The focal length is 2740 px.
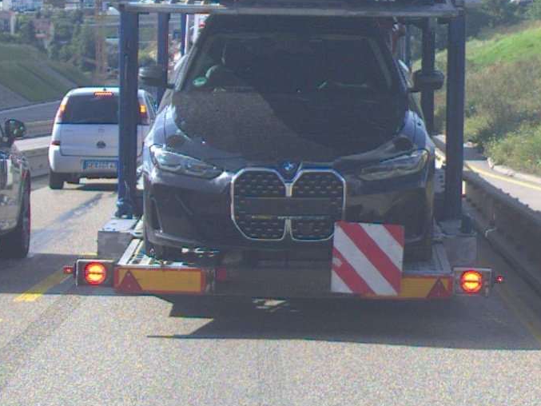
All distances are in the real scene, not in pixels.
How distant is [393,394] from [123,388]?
4.49ft

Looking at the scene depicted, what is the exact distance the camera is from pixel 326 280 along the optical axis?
16.6 m

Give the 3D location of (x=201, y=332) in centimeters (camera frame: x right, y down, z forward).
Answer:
(-42, 80, 1689)

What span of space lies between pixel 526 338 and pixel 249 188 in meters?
1.96

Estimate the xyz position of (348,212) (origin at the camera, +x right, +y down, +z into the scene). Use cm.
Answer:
(46, 6, 1634)

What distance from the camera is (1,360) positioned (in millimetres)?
15169

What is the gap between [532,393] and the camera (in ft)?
45.2

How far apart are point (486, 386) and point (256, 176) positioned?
281 centimetres

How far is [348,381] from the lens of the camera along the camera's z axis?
14387 millimetres

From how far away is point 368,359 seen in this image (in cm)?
1555

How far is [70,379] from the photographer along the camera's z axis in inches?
566

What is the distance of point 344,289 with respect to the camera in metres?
16.4

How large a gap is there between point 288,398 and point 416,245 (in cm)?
302

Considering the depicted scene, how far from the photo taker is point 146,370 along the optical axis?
1479cm

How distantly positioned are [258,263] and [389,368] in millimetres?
3139

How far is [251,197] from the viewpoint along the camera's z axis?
16.3m

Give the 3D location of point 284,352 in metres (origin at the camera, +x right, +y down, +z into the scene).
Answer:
(0.08, 0.86, 15.83)
